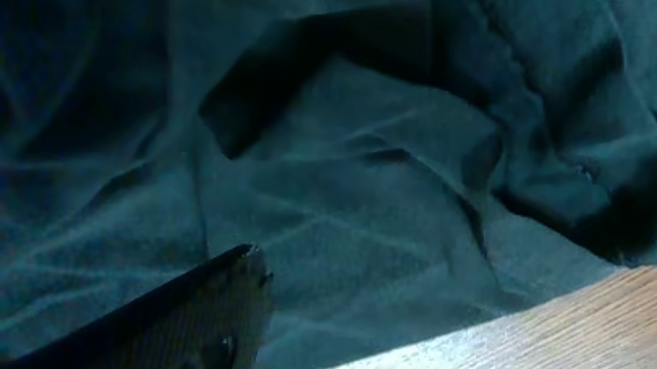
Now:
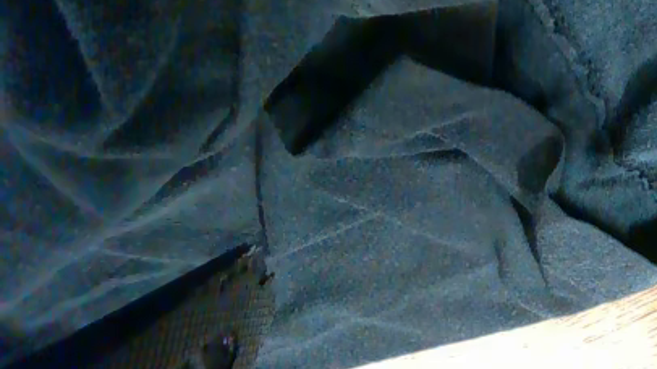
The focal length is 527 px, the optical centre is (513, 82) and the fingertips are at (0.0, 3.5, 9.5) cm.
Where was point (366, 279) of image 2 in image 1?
[315, 284]
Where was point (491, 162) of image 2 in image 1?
[434, 161]
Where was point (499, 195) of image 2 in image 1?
[445, 193]
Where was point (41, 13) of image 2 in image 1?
out of view
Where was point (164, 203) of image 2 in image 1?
[97, 214]
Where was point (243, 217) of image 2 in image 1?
[184, 225]
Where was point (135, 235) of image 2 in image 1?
[66, 249]
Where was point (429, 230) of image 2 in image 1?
[376, 232]
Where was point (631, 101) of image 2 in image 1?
[569, 96]
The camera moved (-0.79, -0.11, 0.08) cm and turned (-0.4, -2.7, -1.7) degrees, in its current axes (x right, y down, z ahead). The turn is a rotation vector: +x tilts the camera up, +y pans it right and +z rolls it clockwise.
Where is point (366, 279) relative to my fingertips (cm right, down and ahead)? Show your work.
In image 1: (315, 284)
Lens distortion: small
Without the rotation = (315, 284) rotated by (0.4, 2.7, 1.7) degrees = (338, 271)
Disparity in x = 338 - 366 = -28 px
Pixels from centre = 338 - 513 = -175 px
Depth = (focal length × move right - pixels from centre × move ahead) / disparity = (527 × (-0.79) - (-175) × 0.08) / (-28) = (-416.33 - (-14)) / (-28) = -402.33 / (-28) = 14.4 cm
Right of the camera = (x - centre x) × depth / focal length = (366 - 513) × 14.4 / 527 = -4.0 cm
Down from the camera = (y - centre y) × depth / focal length = (279 - 82) × 14.4 / 527 = 5.4 cm
From the fingertips = (right, down, depth) - fingertips = (-4.0, 5.4, 14.4) - (0.0, 3.5, 9.5) = (-4.0, 1.9, 4.9) cm
Would the fingertips close on that exact spot? no
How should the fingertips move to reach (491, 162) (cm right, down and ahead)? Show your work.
In image 1: (434, 161)
Lens distortion: small
Without the rotation = (434, 161) rotated by (0.4, 2.7, 1.7) degrees = (457, 155)
Disparity in x = 457 - 491 = -34 px
Pixels from centre = 457 - 513 = -56 px
Depth = (focal length × move right - pixels from centre × move ahead) / disparity = (527 × (-0.79) - (-56) × 0.08) / (-34) = (-416.33 - (-4.48)) / (-34) = -411.85 / (-34) = 12.1 cm
Right of the camera = (x - centre x) × depth / focal length = (491 - 513) × 12.1 / 527 = -0.5 cm
Down from the camera = (y - centre y) × depth / focal length = (162 - 82) × 12.1 / 527 = 1.8 cm
From the fingertips = (right, down, depth) - fingertips = (-0.5, 1.8, 12.1) - (0.0, 3.5, 9.5) = (-0.5, -1.7, 2.6) cm
Would the fingertips close on that exact spot? no
